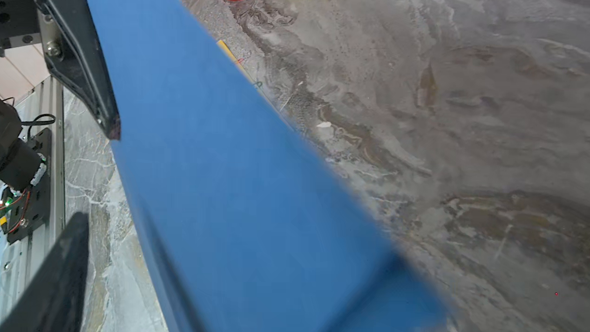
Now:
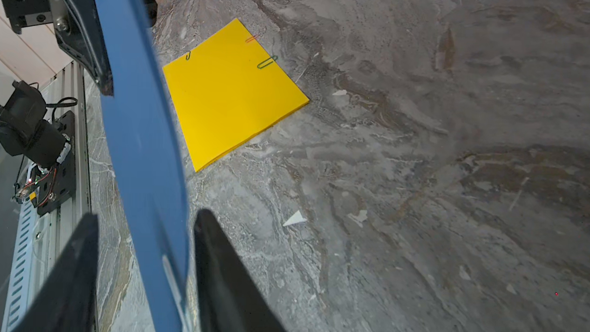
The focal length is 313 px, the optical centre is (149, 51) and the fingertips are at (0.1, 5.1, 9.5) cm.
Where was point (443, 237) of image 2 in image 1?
[430, 286]
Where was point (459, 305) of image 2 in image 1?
out of view
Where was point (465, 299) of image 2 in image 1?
out of view
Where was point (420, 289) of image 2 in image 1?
out of view
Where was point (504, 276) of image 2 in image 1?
[491, 331]
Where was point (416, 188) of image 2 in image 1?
[401, 231]
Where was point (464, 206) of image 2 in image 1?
[449, 253]
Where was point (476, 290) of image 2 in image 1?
out of view
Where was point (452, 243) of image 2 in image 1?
[439, 293]
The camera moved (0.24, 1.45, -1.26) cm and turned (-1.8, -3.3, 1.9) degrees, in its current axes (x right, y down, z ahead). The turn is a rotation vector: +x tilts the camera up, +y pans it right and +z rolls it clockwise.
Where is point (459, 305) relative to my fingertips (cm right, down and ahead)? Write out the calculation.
In image 1: out of view, so can't triangulate
Depth by eye ≈ 19.3 cm
Right of the camera ≈ 19.2 cm
Down from the camera ≈ 14.6 cm
Offset = (right, down, depth) - fingertips = (19.2, 14.6, 19.3) - (0.1, 5.1, 9.5) = (19.1, 9.5, 9.8) cm
If I closed now, would that point be between the fingertips? no
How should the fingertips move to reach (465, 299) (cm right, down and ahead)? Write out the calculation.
In image 1: out of view, so can't triangulate
Depth by eye ≈ 19.3 cm
Right of the camera ≈ 19.6 cm
Down from the camera ≈ 14.3 cm
Offset = (right, down, depth) - fingertips = (19.6, 14.3, 19.3) - (0.1, 5.1, 9.5) = (19.5, 9.2, 9.8) cm
If I closed now, would that point be between the fingertips? no
